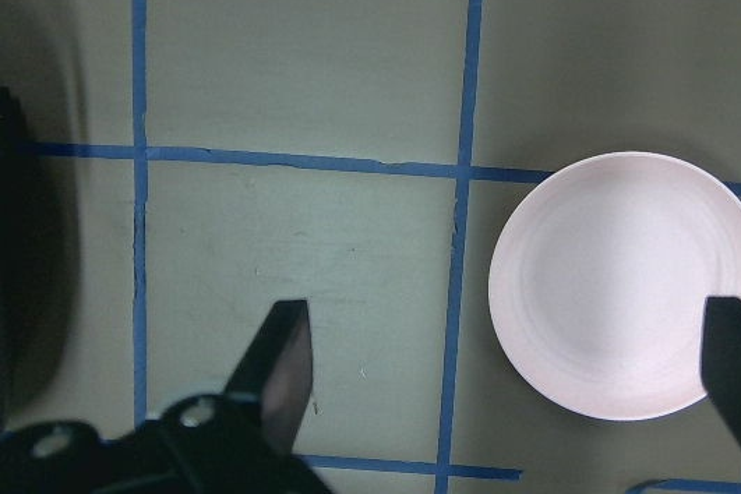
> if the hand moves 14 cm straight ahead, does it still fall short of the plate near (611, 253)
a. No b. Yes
b.
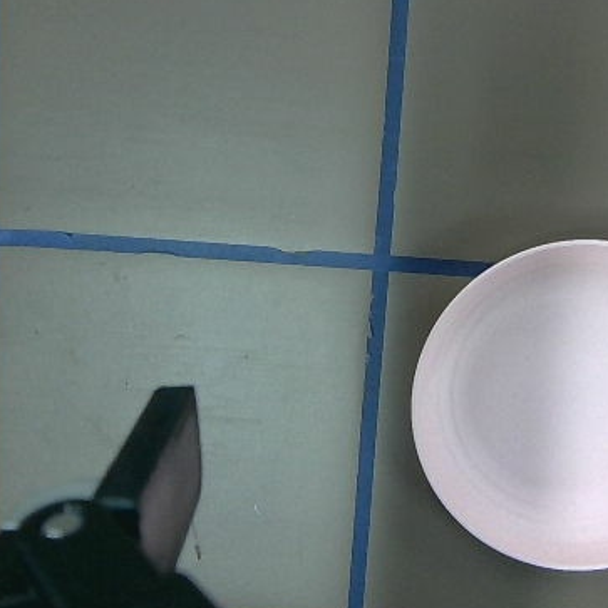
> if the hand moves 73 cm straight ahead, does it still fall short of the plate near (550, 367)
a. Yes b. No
b.
